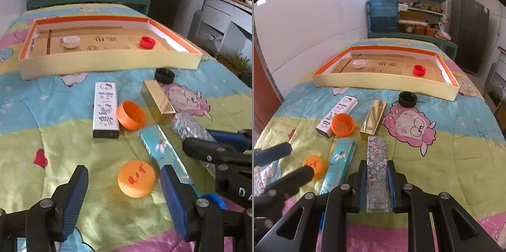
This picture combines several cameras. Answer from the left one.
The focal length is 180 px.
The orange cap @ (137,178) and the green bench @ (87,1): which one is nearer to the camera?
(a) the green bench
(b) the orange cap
(b) the orange cap
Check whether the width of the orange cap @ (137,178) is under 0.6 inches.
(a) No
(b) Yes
(a) No
